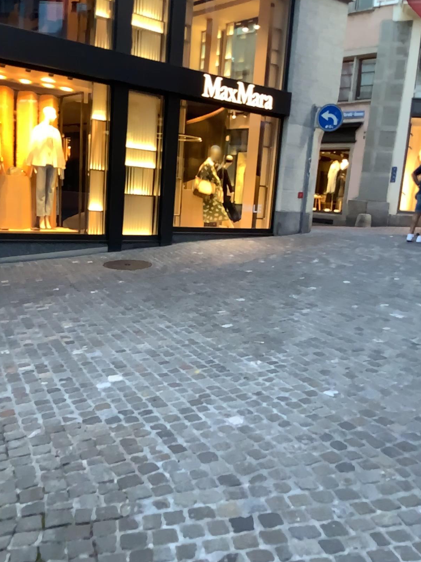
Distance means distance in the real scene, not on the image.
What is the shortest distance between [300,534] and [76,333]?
125 inches

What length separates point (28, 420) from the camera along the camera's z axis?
314 centimetres

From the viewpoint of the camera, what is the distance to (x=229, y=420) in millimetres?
3073

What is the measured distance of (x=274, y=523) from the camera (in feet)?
7.08

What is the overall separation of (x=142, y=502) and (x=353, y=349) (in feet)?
8.00

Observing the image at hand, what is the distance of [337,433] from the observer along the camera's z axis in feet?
9.50

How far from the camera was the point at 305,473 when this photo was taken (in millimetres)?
2523

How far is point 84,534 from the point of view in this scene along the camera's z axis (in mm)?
2115

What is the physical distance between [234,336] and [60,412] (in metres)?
1.81

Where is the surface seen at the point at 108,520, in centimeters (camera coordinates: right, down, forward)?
(-40, 95, 220)

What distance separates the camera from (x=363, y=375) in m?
3.72

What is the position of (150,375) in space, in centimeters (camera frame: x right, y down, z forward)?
(-41, 65, 381)

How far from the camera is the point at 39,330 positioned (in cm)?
495

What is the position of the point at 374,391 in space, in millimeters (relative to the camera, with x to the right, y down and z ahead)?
(1012, 685, 3446)

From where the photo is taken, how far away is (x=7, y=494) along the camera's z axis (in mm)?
2404

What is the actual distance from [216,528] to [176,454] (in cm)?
61
